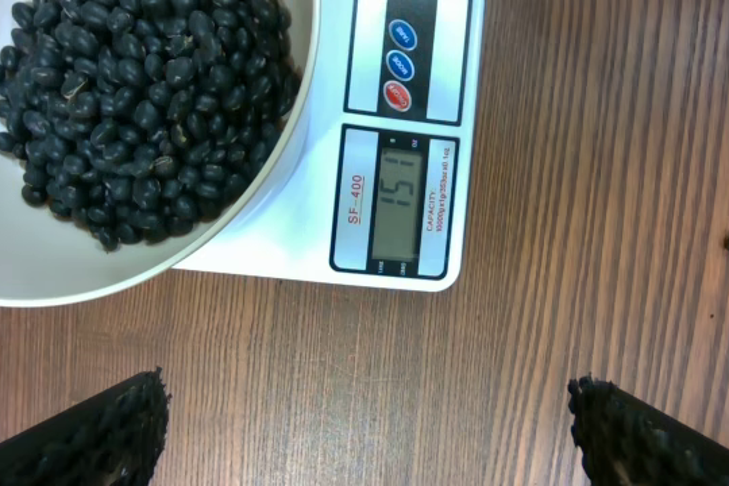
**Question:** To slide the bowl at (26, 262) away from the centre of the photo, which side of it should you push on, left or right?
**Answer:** right

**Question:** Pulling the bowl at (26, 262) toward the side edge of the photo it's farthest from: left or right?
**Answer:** right

